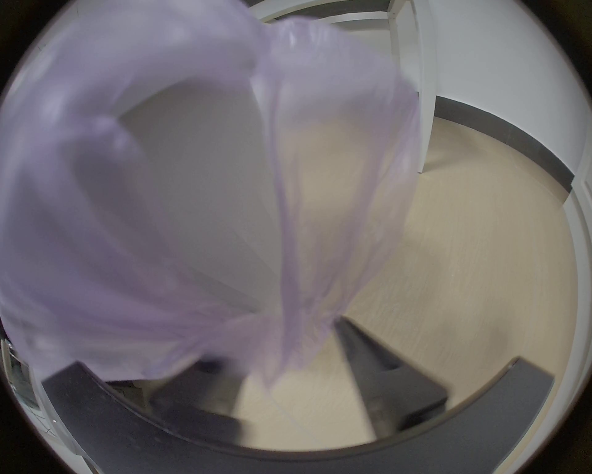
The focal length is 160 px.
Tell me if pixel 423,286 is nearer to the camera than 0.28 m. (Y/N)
Y
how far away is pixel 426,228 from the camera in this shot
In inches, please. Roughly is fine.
The distance between the lens and pixel 426,228 is 8 in.
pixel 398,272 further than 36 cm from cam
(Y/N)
N
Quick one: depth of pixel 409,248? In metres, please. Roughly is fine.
The depth of pixel 409,248 is 0.20 m.
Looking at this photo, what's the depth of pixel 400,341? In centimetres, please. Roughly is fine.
The distance between the lens and pixel 400,341 is 14 cm.
